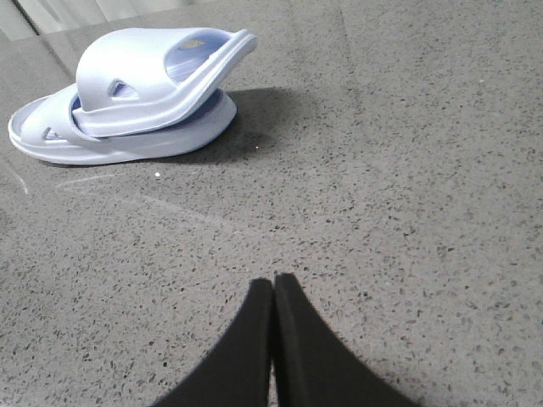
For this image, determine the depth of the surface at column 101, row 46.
~30.3 cm
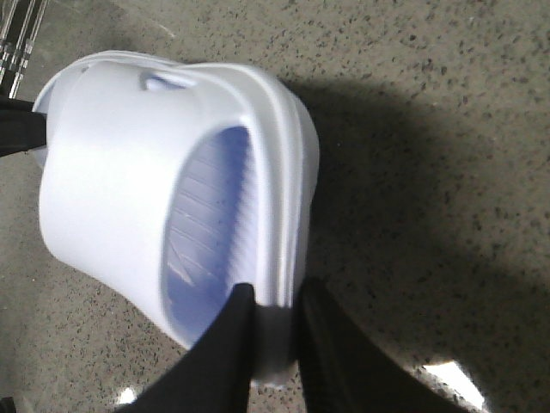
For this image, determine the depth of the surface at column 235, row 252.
~14.7 cm
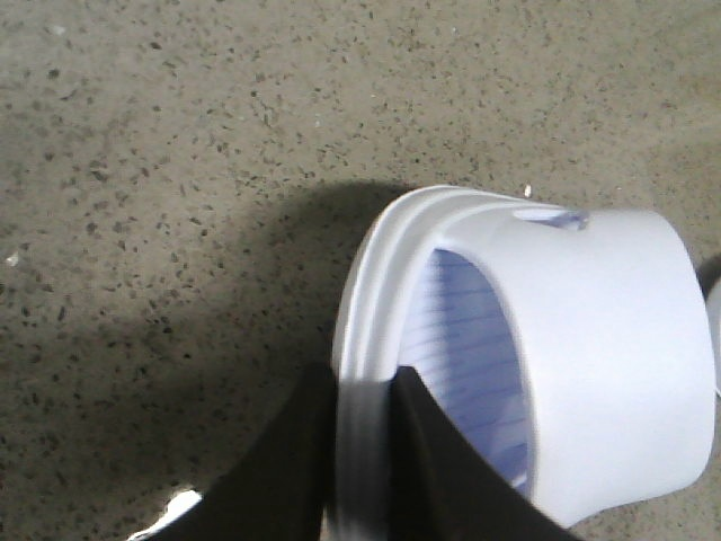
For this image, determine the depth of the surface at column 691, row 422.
~14.7 cm
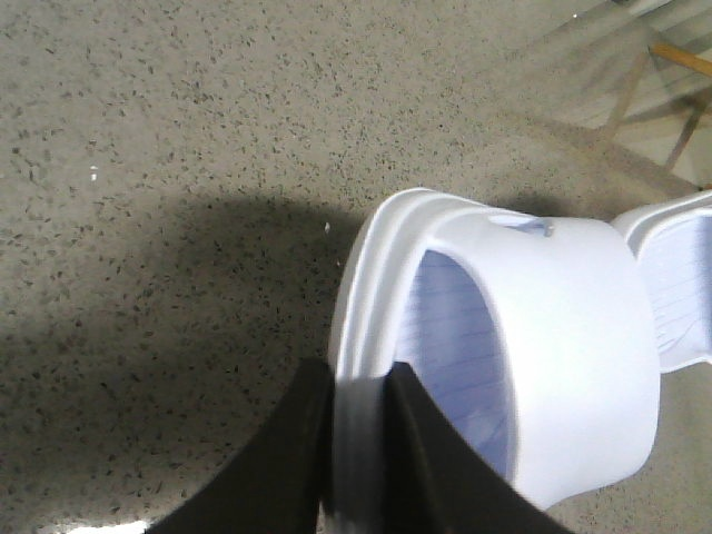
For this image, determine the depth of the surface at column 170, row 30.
~22.9 cm
